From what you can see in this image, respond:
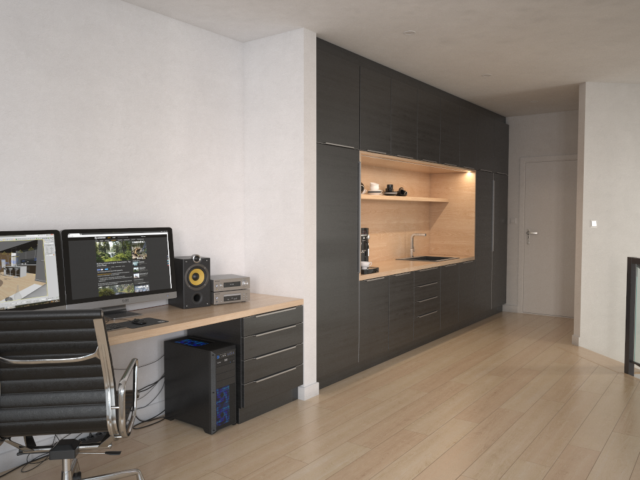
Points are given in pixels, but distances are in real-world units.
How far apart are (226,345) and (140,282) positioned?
2.19ft

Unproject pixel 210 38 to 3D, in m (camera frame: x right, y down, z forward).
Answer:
(-0.80, -1.47, 4.05)

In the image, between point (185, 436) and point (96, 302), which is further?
point (185, 436)

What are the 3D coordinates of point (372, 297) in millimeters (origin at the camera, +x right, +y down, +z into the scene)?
(461, 505, 4839)

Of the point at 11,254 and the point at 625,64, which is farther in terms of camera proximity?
the point at 625,64

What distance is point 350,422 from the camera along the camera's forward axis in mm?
3640

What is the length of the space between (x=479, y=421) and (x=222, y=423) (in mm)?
1675

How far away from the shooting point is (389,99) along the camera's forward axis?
4977 mm

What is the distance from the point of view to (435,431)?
11.5 feet

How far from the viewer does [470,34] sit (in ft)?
13.5

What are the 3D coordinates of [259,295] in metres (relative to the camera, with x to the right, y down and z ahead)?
(-0.47, 0.42, 4.23)

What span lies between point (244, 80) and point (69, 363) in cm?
271

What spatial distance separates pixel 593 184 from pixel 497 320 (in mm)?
2227

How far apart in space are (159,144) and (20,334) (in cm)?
180

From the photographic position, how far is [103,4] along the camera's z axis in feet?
11.0

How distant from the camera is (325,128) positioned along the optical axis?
166 inches

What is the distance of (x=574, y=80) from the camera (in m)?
5.55

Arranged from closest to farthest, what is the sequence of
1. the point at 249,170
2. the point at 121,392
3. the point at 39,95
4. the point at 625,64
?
the point at 121,392 < the point at 39,95 < the point at 249,170 < the point at 625,64

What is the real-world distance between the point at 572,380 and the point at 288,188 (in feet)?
9.24

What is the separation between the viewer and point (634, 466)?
9.88 ft

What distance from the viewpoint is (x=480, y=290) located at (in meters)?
6.93

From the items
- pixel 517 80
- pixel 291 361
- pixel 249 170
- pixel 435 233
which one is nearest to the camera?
pixel 291 361

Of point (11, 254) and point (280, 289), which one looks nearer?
point (11, 254)
